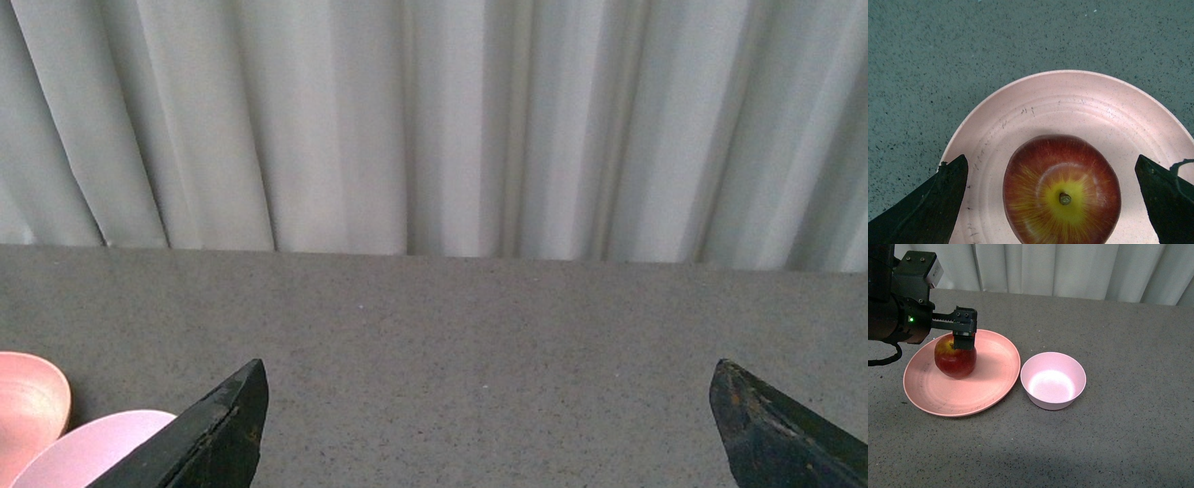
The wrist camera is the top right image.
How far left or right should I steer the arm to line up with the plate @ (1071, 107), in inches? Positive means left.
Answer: -1.2
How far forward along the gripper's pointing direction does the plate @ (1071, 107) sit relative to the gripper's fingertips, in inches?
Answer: 3.9
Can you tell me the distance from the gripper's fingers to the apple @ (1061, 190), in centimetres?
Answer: 2.2
